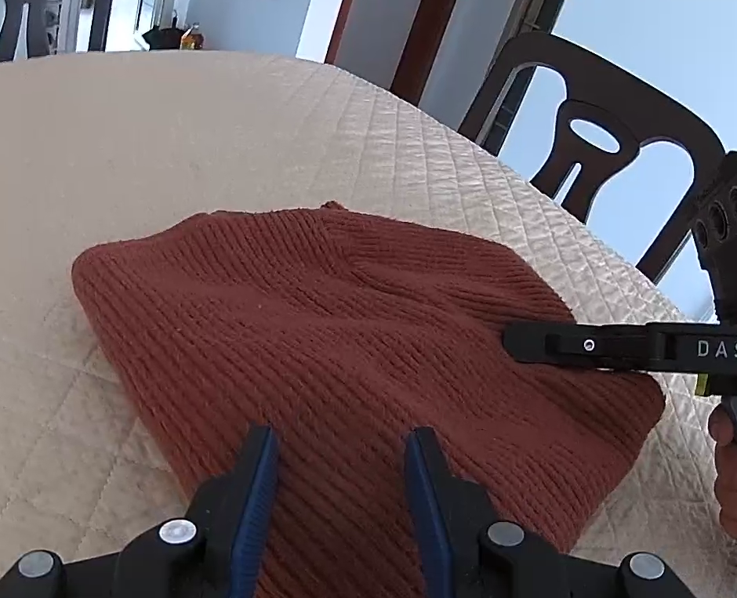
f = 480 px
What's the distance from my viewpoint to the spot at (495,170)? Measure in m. 0.525 metres.
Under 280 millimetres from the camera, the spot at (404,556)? Yes.
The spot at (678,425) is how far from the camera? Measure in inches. 10.7 inches.
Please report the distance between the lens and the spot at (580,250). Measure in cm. 43.3 centimetres.
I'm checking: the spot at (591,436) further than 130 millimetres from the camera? Yes.
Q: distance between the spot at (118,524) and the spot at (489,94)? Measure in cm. 76.7 centimetres.
